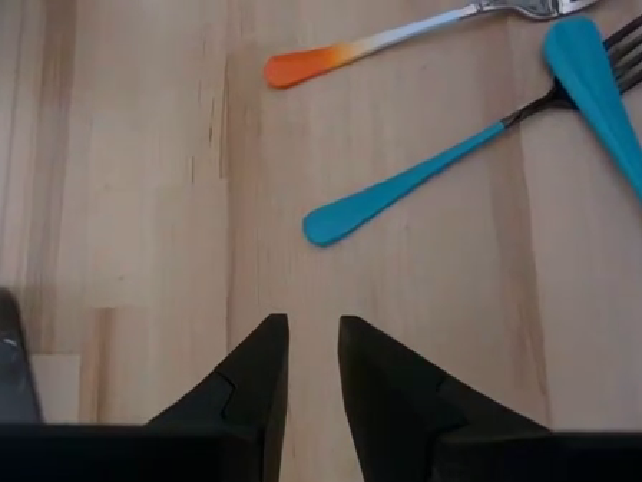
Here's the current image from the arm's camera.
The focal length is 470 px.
If the slim fork located at [639, 58] is struck on the side facing away from the silver fork located at [293, 68], which way does it get knocked from the camera's view, right or left?
a: right b: left
b
Would the test x < width / 2 evaluate to true for the slim fork located at [639, 58]?
a: yes b: no
b
